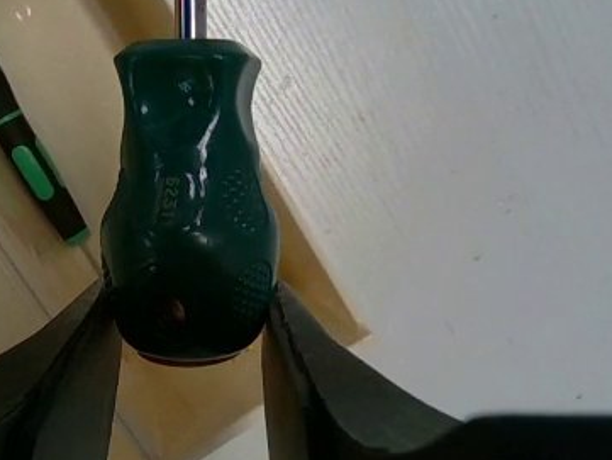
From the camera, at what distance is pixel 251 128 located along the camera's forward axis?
0.411 feet

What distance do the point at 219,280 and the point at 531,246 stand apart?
0.681 ft

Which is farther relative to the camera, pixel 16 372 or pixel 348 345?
pixel 348 345

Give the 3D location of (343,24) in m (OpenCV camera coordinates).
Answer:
(0.014, -0.079, 0.259)

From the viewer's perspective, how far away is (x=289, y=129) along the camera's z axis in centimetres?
25.9

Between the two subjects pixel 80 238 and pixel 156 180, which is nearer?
pixel 156 180

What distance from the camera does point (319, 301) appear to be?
0.21m

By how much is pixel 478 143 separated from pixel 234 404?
15.1 cm

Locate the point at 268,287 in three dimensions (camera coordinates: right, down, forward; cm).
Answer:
(-0.7, 1.1, 12.6)

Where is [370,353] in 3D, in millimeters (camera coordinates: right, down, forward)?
(26, 51, 282)

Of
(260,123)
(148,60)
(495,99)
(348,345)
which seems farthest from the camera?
(495,99)

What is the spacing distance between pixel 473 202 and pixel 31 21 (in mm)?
187

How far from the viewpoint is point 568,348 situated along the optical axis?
30.6 centimetres

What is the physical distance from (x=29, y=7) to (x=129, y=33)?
36 mm

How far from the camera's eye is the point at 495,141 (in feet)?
0.93

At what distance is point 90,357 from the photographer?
0.10 metres

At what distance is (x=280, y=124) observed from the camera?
0.26 m

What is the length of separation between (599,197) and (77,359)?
10.23 inches

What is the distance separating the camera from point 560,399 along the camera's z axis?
309 mm

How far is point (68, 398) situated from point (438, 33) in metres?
0.22

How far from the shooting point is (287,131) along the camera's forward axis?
25.9 cm

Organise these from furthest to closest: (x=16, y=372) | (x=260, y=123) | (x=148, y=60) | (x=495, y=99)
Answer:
(x=495, y=99) → (x=260, y=123) → (x=148, y=60) → (x=16, y=372)

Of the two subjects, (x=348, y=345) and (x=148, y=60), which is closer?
(x=148, y=60)
